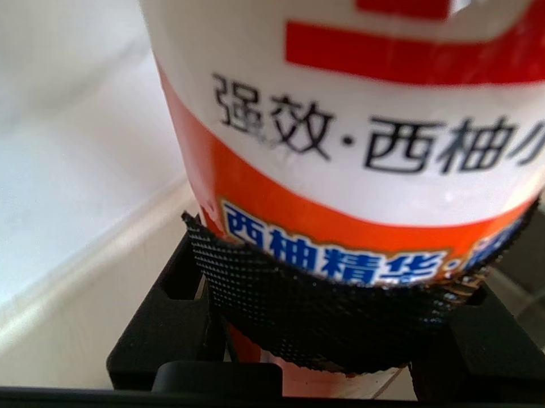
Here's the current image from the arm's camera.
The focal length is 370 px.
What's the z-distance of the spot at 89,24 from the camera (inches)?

15 in.

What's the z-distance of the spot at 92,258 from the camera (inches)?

22 in.

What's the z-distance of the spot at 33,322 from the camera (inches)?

22 in.

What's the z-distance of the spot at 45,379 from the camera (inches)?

21 in.

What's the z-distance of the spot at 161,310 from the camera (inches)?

3 in.

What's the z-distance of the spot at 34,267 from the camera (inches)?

20 in.

